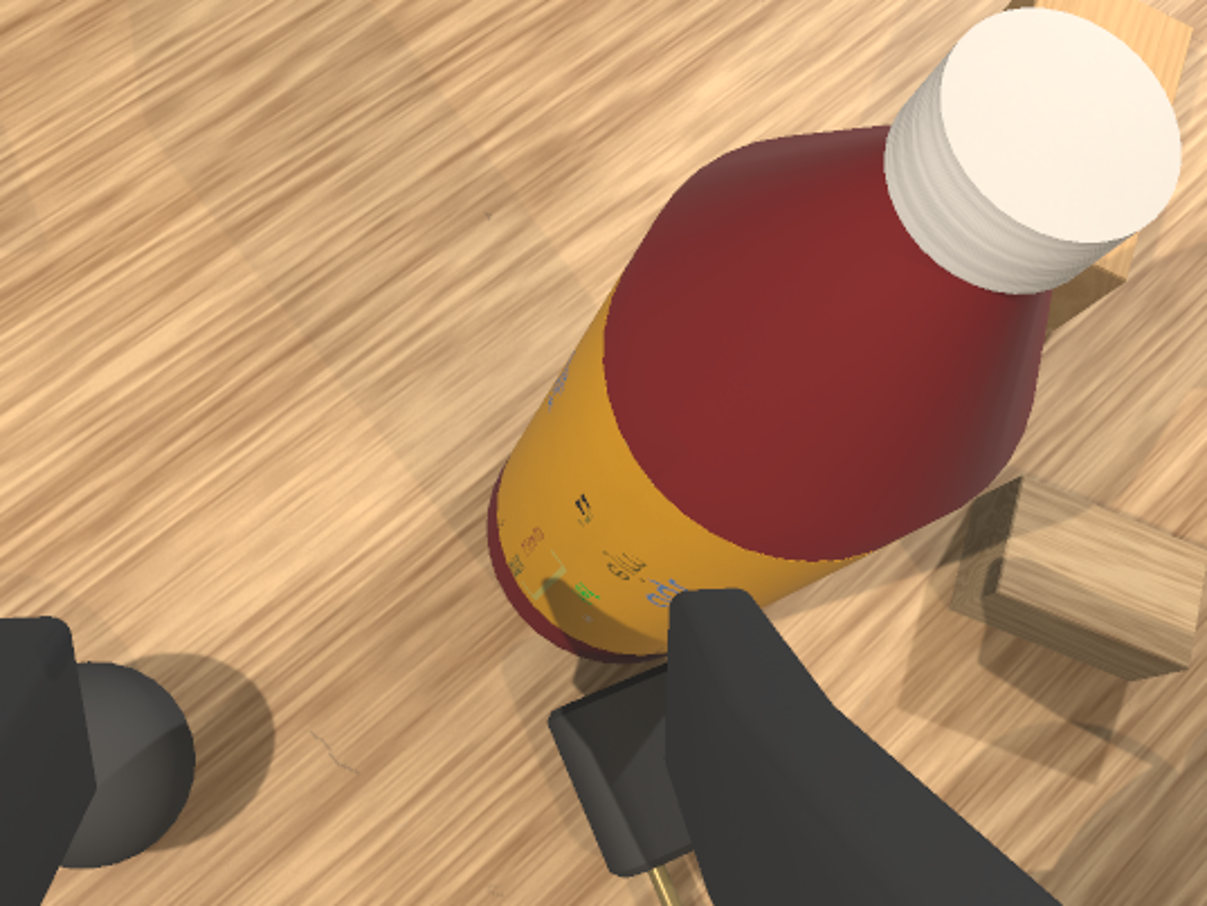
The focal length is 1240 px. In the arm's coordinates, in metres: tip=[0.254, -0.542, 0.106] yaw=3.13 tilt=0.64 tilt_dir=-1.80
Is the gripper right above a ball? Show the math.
Ball: pixel (131, 765)
Spot straight below the gripper: (316, 782)
Error right in the picture ≈ -0.038 m
Error up in the picture ≈ 0.003 m
Picture right, in the arm's axes = (cos(yaw), sin(yaw)) = (cos(3.13), sin(3.13)) = (-1.000, 0.012)
Picture up, in the arm's axes = (-sin(yaw), cos(yaw)) = (-0.012, -1.000)
Move = error right × picture right + error up × picture up = -0.038 × (-1.000, 0.012) + 0.003 × (-0.012, -1.000) = (0.038, -0.003) m
Goal = tip + move = (0.254, -0.542) + (0.038, -0.003) = (0.292, -0.545) m
Length of the move = √(0.038² + (-0.003)²) = 0.038 m
Lined up (within 0.02 m)? 0.038 ≥ 0.02, so no
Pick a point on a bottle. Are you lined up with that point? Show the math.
Bottle: pixel (828, 338)
Spot straight below the gripper: (316, 782)
Error right in the picture ≈ 0.060 m
Error up in the picture ≈ 0.048 m
Picture right, in the arm's axes = (cos(yaw), sin(yaw)) = (cos(3.13), sin(3.13)) = (-1.000, 0.012)
Picture up, in the arm's axes = (-sin(yaw), cos(yaw)) = (-0.012, -1.000)
Move = error right × picture right + error up × picture up = 0.060 × (-1.000, 0.012) + 0.048 × (-0.012, -1.000) = (-0.061, -0.047) m
Goal = tip + move = (0.254, -0.542) + (-0.061, -0.047) = (0.193, -0.589) m
Length of the move = √((-0.061)² + (-0.047)²) = 0.077 m
Lined up (within 0.02 m)? 0.077 ≥ 0.02, so no
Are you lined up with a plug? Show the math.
Plug: pixel (628, 781)
Spot straight below the gripper: (316, 782)
Error right in the picture ≈ 0.068 m
Error up in the picture ≈ -0.003 m
Picture right, in the arm's axes = (cos(yaw), sin(yaw)) = (cos(3.13), sin(3.13)) = (-1.000, 0.012)
Picture up, in the arm's axes = (-sin(yaw), cos(yaw)) = (-0.012, -1.000)
Move = error right × picture right + error up × picture up = 0.068 × (-1.000, 0.012) + (-0.003) × (-0.012, -1.000) = (-0.068, 0.004) m
Goal = tip + move = (0.254, -0.542) + (-0.068, 0.004) = (0.186, -0.538) m
Length of the move = √((-0.068)² + 0.004²) = 0.068 m
Lined up (within 0.02 m)? 0.068 ≥ 0.02, so no
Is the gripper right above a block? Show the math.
Block: pixel (1080, 581)
Spot straight below the gripper: (316, 782)
Error right in the picture ≈ 0.189 m
Error up in the picture ≈ 0.043 m
Picture right, in the arm's axes = (cos(yaw), sin(yaw)) = (cos(3.13), sin(3.13)) = (-1.000, 0.012)
Picture up, in the arm's axes = (-sin(yaw), cos(yaw)) = (-0.012, -1.000)
Move = error right × picture right + error up × picture up = 0.189 × (-1.000, 0.012) + 0.043 × (-0.012, -1.000) = (-0.190, -0.041) m
Goal = tip + move = (0.254, -0.542) + (-0.190, -0.041) = (0.064, -0.583) m
Length of the move = √((-0.190)² + (-0.041)²) = 0.194 m
Lined up (within 0.02 m)? 0.194 ≥ 0.02, so no
